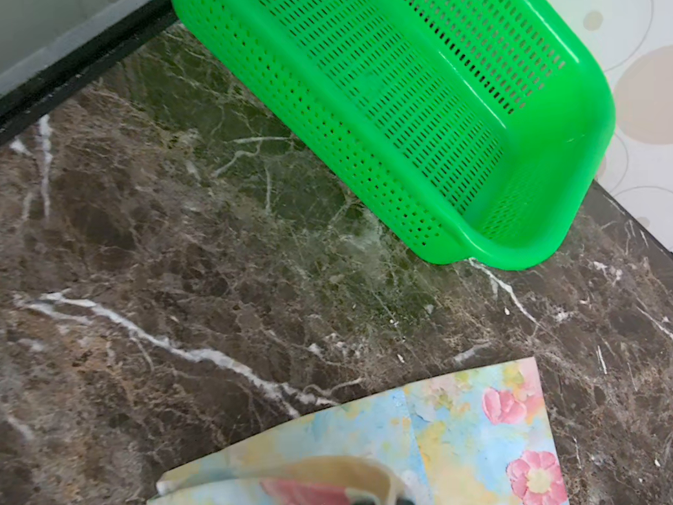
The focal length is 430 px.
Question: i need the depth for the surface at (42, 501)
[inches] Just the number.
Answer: 9

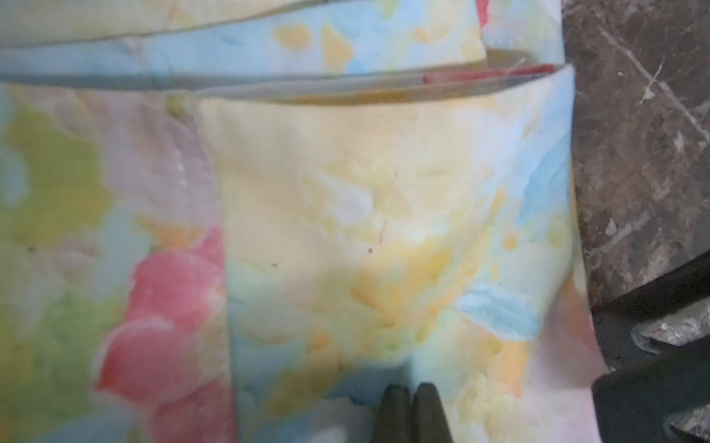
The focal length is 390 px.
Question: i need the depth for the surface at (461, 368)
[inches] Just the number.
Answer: 4

